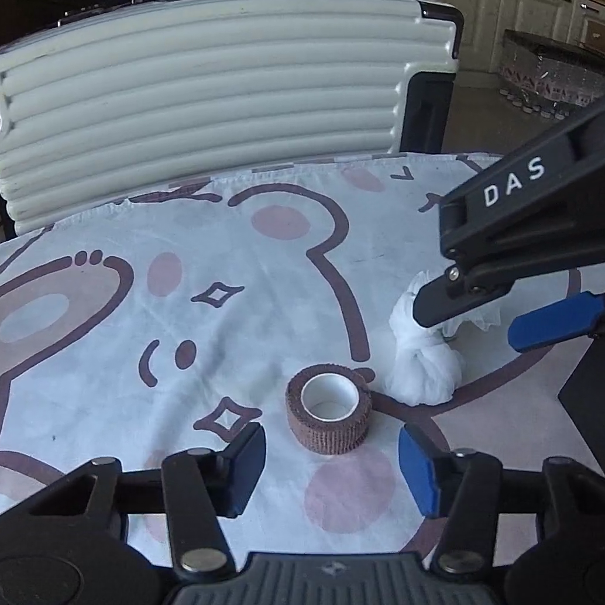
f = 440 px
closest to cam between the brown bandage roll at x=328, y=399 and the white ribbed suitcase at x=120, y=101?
The brown bandage roll
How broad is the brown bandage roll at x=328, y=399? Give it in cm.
Approximately 4.2 centimeters
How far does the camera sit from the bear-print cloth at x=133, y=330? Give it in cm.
Approximately 27.7 centimeters
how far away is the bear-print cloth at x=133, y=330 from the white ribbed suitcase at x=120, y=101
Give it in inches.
Approximately 8.3 inches
